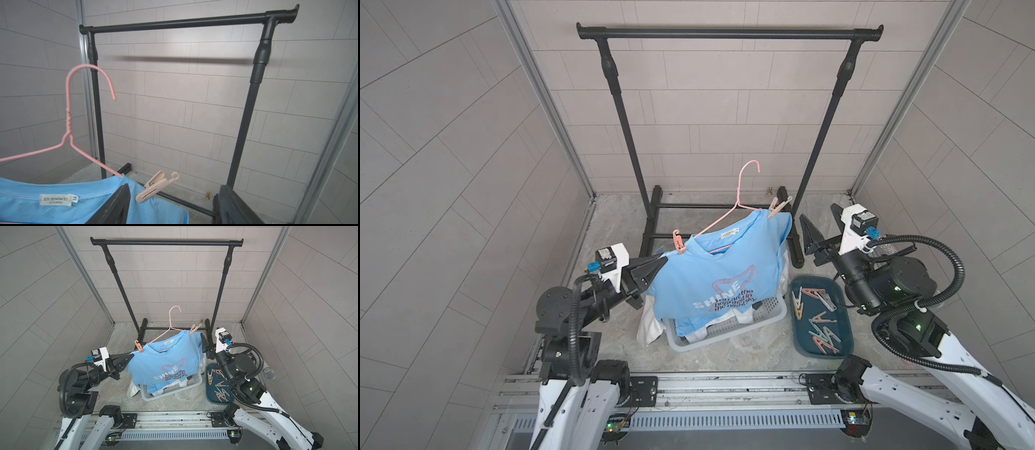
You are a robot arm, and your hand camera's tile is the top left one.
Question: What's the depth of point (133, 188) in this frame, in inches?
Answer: approximately 10.5 inches

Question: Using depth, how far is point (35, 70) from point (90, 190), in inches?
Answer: approximately 26.1 inches

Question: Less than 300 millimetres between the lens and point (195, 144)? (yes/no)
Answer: no

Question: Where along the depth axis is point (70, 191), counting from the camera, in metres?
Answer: approximately 0.268 metres

